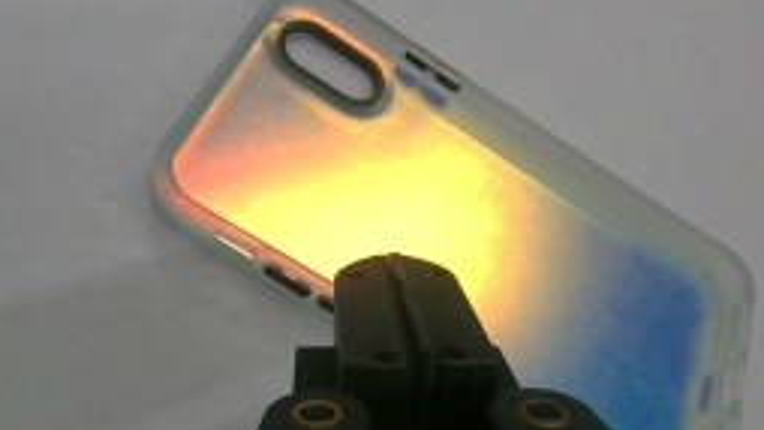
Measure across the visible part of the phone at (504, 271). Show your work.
True size ≈ 15.9 cm
Opposite edges: (213, 79), (735, 423)
Apparent size = √((735 − 213)² + (423 − 79)²) = 625 px
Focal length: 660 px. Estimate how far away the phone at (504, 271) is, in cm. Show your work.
Depth = focal length × true size ÷ apparent size = 660 × 15.9 ÷ 625 = 16.8 cm
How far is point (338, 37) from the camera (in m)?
0.172
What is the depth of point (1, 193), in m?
0.131
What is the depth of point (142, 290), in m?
0.133
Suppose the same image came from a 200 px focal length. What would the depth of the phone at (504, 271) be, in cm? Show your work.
Depth = focal length × true size ÷ apparent size = 200 × 15.9 ÷ 625 = 5.1 cm
